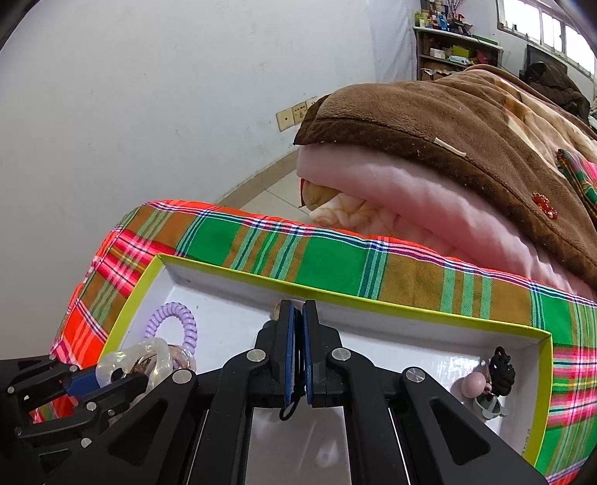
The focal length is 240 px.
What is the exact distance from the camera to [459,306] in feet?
0.412

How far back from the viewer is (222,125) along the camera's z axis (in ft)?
2.562

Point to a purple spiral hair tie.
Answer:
(184, 319)

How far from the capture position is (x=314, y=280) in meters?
0.160

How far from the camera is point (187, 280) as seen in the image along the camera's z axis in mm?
174

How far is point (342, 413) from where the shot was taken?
0.104 meters

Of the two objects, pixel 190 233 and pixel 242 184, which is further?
pixel 242 184

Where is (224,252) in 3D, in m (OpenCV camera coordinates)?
(-0.061, 0.008, 0.191)

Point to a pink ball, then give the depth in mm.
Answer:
(473, 384), 85 mm

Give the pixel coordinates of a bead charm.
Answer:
(293, 406)

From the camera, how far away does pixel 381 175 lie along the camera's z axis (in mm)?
251

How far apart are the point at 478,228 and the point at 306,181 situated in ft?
0.948

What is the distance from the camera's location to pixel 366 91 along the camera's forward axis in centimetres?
28.9

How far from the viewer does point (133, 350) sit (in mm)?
111

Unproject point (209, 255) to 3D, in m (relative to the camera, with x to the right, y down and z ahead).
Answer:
(-0.075, 0.011, 0.192)

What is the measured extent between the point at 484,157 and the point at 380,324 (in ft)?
0.819

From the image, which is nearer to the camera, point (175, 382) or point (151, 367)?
point (175, 382)

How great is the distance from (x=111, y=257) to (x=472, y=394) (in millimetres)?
353

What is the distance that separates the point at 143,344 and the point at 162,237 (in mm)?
133

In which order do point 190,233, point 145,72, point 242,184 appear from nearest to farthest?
point 190,233, point 145,72, point 242,184
